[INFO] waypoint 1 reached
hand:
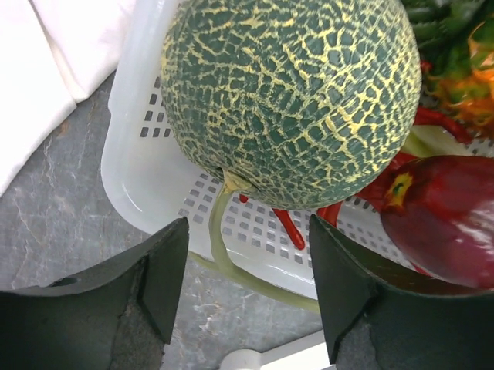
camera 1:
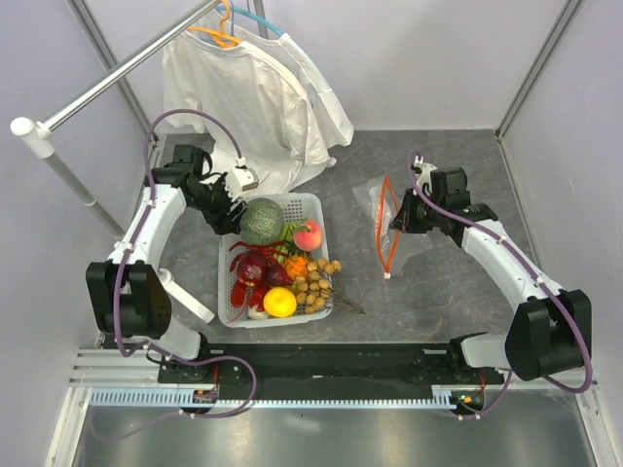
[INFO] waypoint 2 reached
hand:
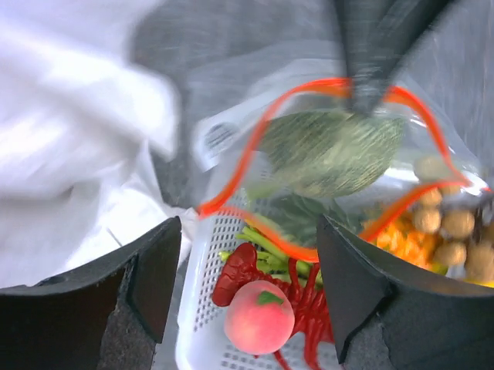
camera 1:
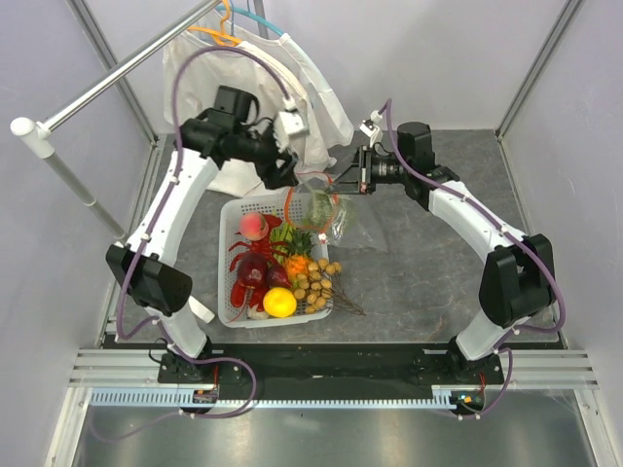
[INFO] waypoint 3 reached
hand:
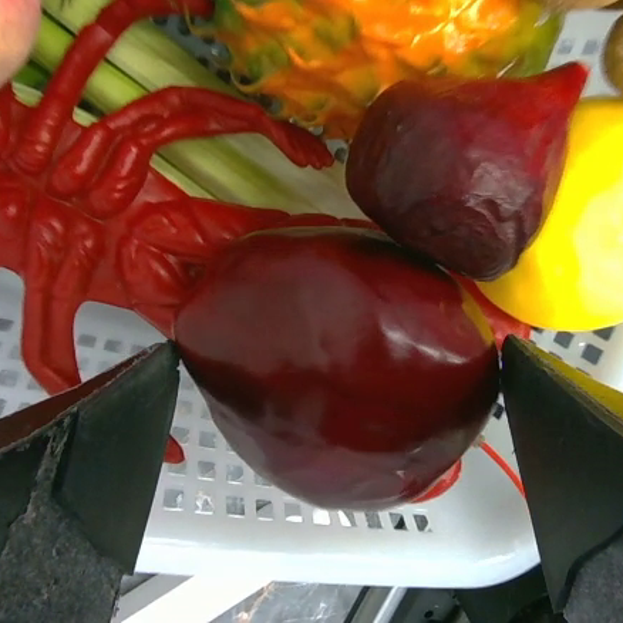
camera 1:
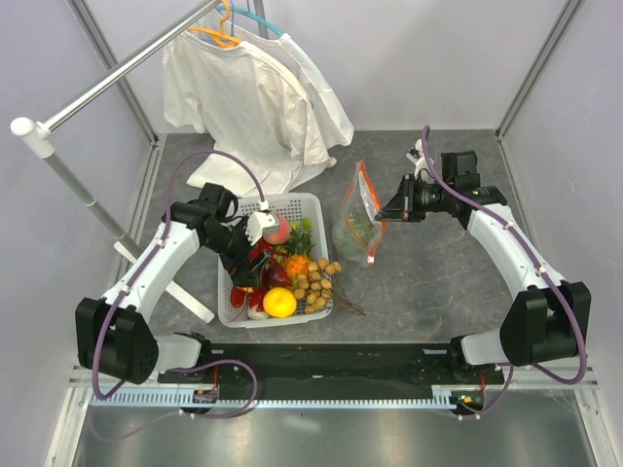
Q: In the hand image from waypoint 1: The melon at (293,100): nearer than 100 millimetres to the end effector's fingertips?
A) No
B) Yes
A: B
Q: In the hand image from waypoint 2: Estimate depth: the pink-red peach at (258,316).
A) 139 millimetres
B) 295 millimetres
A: B
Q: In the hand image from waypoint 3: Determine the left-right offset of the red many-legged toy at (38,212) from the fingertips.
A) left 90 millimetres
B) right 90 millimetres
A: A
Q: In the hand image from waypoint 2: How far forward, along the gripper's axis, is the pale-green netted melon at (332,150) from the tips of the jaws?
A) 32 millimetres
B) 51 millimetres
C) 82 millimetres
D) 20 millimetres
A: B
